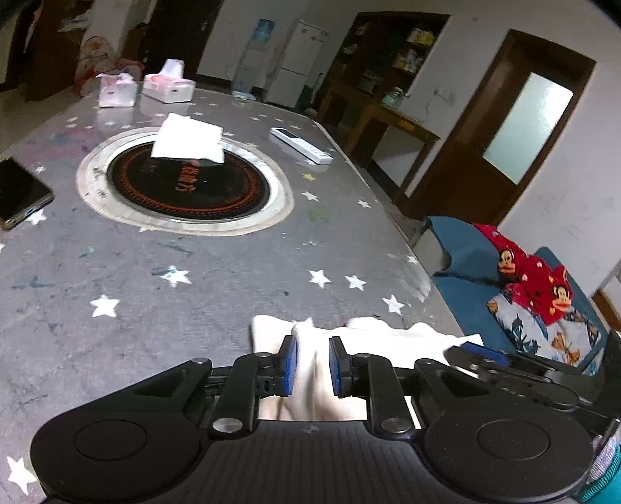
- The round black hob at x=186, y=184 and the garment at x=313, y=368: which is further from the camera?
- The round black hob
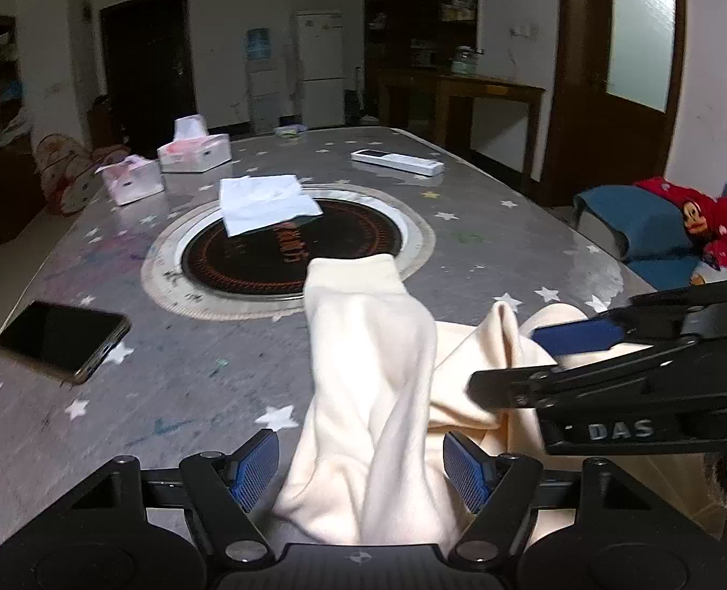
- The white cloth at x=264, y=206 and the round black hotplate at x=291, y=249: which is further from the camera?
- The white cloth
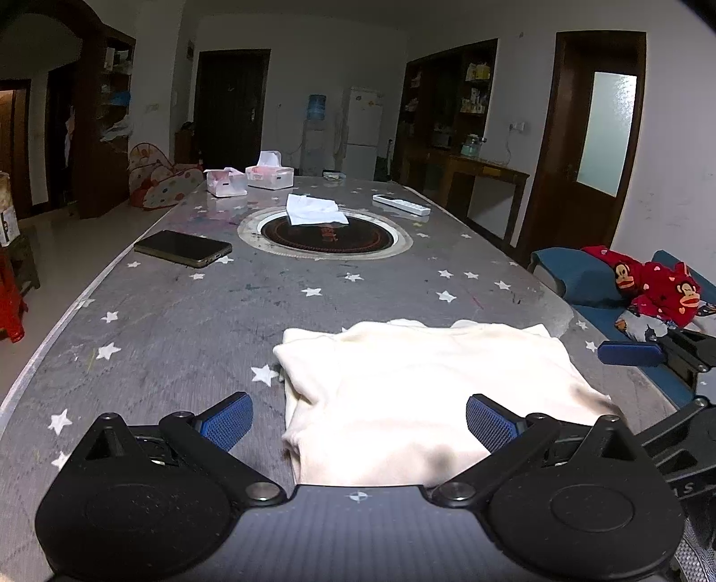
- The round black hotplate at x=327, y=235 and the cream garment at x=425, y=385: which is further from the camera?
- The round black hotplate
